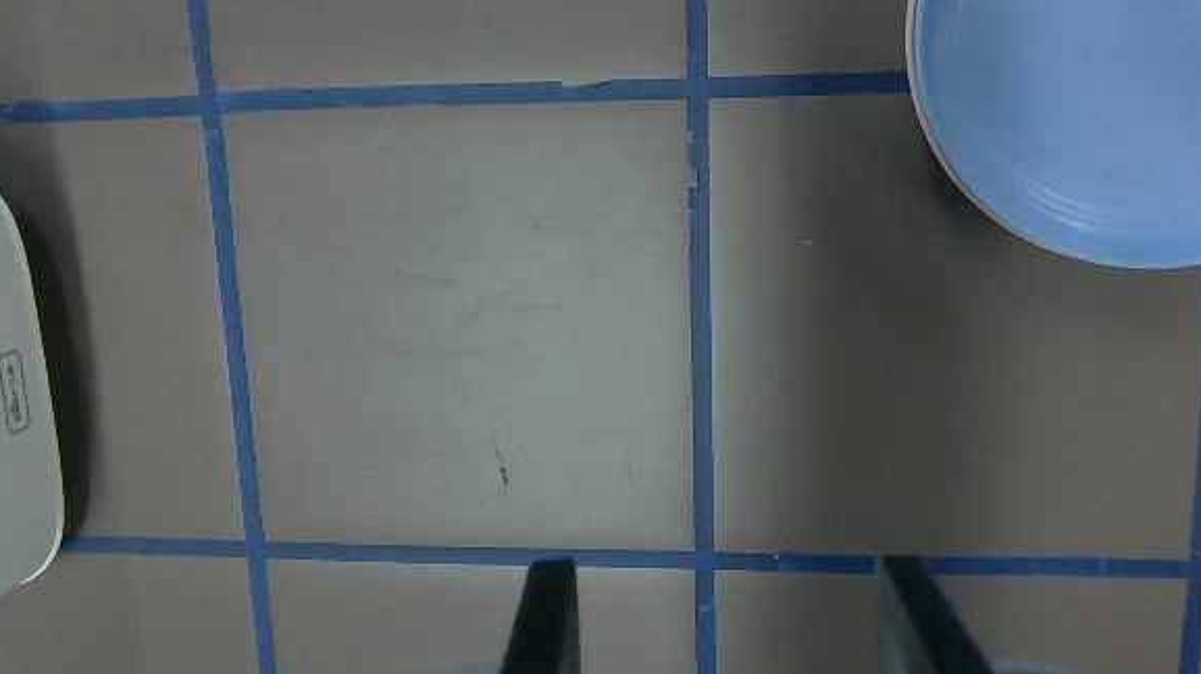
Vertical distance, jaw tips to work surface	31.1cm
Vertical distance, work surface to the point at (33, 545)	3.7cm
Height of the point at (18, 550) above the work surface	4.9cm
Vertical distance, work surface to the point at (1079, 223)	1.6cm
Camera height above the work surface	45.8cm
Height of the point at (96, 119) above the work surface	0.0cm
